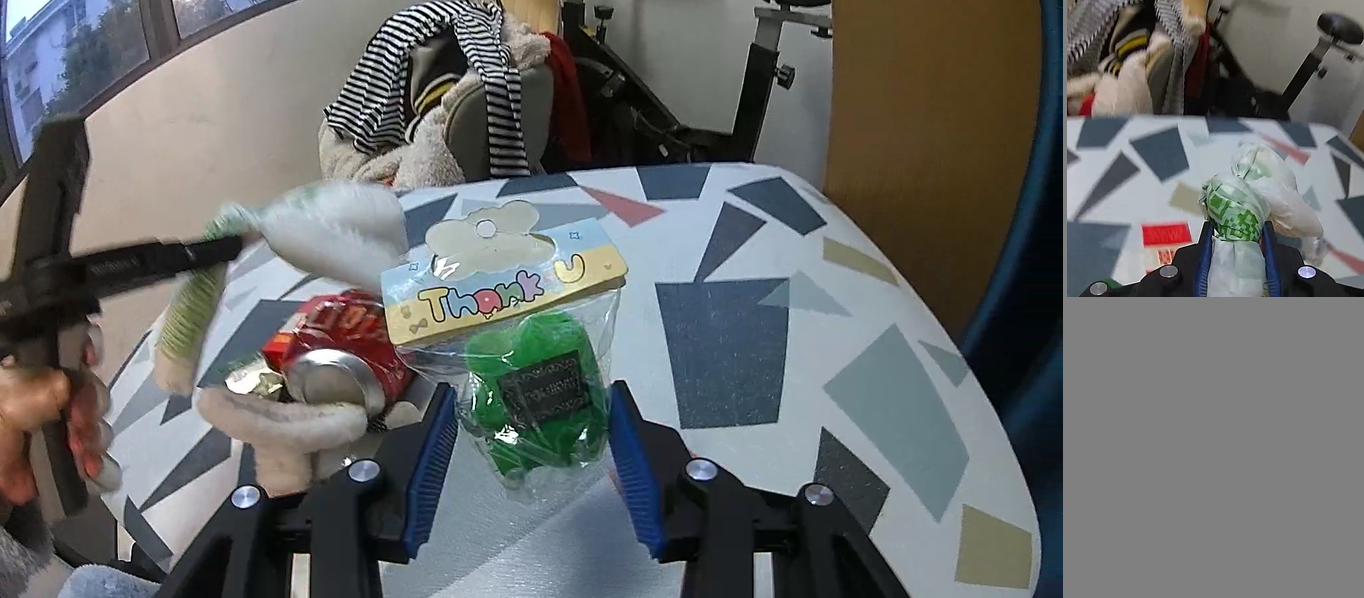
- Work out how far the point at 1355,201 is from the camera's viewpoint. A rough figure will do. Spell it out.
- Thirty-eight centimetres
- Of the knotted white-green plastic bag at pixel 1237,256 and the point at 1341,24, which is a longer way from the camera?
- The point at 1341,24
- distance camera the point at 1147,120
A rough figure will do. Spell it out.
- Forty-eight centimetres
- Please tell me the depth of the point at 1112,156 as seen from the camera. A rough figure will do. Spell it out.
- Thirty-seven centimetres
- Range to the point at 1226,103? A rough figure will do. Spell it out.
- One hundred eight centimetres
- how far away is the point at 1244,212 from the camera in this shot
A rough figure will do. Spell it out.
- Eleven centimetres
